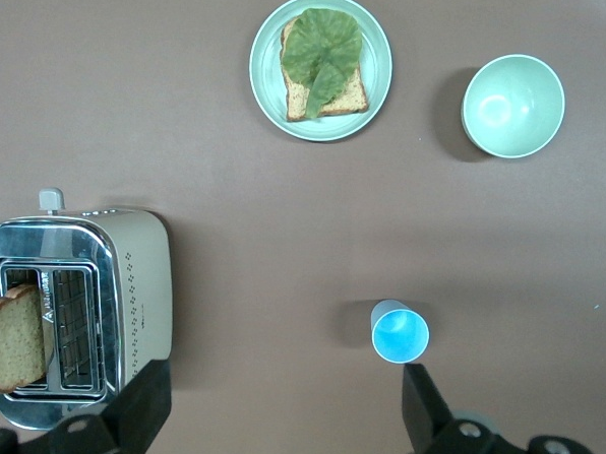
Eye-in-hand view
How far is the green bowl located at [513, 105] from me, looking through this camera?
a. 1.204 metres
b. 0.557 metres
b. 0.557 metres
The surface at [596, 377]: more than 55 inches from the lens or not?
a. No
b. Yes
a. No
